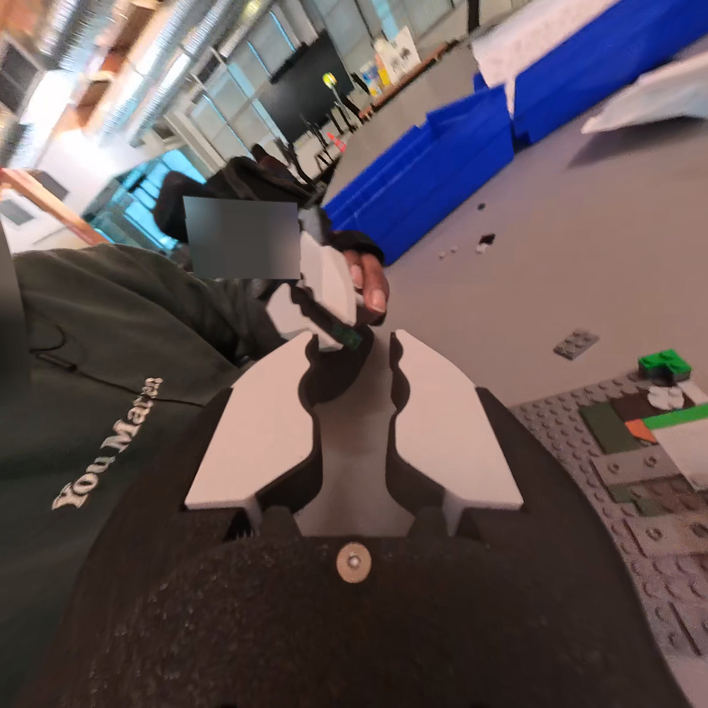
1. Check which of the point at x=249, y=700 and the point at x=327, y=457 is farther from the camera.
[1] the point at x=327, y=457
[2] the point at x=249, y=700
1
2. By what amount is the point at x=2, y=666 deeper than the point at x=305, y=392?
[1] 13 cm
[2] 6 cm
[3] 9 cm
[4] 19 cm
2
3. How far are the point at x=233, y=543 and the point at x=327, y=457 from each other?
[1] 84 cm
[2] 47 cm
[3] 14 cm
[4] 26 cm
4
